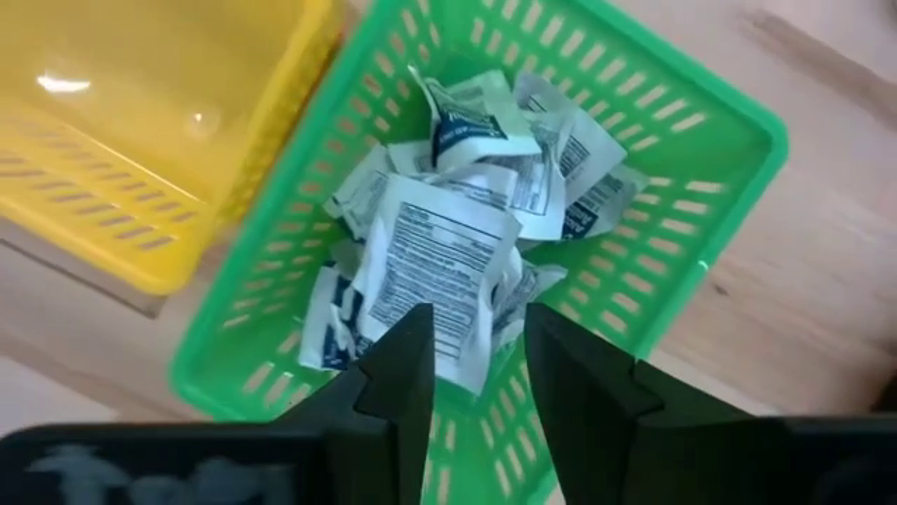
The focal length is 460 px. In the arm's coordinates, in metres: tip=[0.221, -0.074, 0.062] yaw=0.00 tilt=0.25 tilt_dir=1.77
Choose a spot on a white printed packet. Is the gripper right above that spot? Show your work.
White printed packet: at (440, 239)
Where the gripper would land: (486, 302)
Error right in the image ≈ -0.014 m
Error up in the image ≈ 0.019 m
Image right, in the arm's axes = (cos(yaw), sin(yaw)) = (cos(0.00), sin(0.00)) = (1.000, 0.000)
Image up, in the arm's axes = (-sin(yaw), cos(yaw)) = (0.000, 1.000)
Move = error right · image right + error up · image up = -0.014 · (1.000, 0.000) + 0.019 · (0.000, 1.000) = (-0.014, 0.019) m
New position = tip + move = (0.221, -0.074) + (-0.014, 0.019) = (0.207, -0.055) m
Length of the move = √((-0.014)² + 0.019²) = 0.024 m
Lined up (within 0.02 m)? 0.024 ≥ 0.02, so no
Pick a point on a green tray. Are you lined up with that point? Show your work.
Green tray: at (705, 140)
Where the gripper would land: (486, 302)
Error right in the image ≈ 0.065 m
Error up in the image ≈ 0.048 m
Image right, in the arm's axes = (cos(yaw), sin(yaw)) = (cos(0.00), sin(0.00)) = (1.000, 0.000)
Image up, in the arm's axes = (-sin(yaw), cos(yaw)) = (0.000, 1.000)
Move = error right · image right + error up · image up = 0.065 · (1.000, 0.000) + 0.048 · (0.000, 1.000) = (0.065, 0.048) m
New position = tip + move = (0.221, -0.074) + (0.065, 0.048) = (0.286, -0.026) m
Length of the move = √(0.065² + 0.048²) = 0.081 m
Lined up (within 0.02 m)? 0.081 ≥ 0.02, so no
